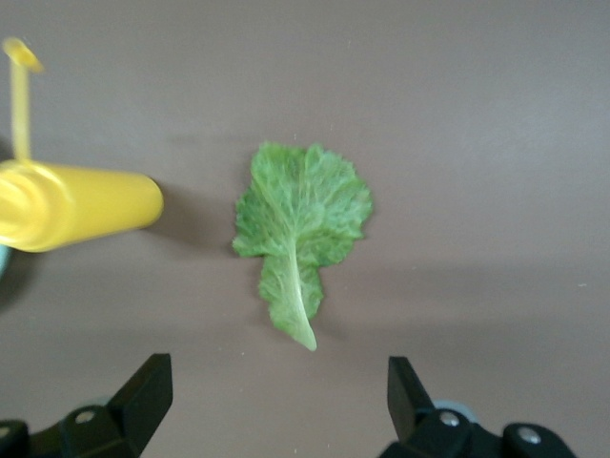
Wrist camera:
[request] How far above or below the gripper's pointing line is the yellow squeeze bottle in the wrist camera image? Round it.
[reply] Up: 7cm
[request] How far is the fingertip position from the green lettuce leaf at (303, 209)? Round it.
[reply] 17cm
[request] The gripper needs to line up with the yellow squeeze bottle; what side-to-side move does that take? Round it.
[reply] Left: 12cm
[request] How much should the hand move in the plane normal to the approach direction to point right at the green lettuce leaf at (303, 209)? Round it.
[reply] Right: 1cm, up: 6cm
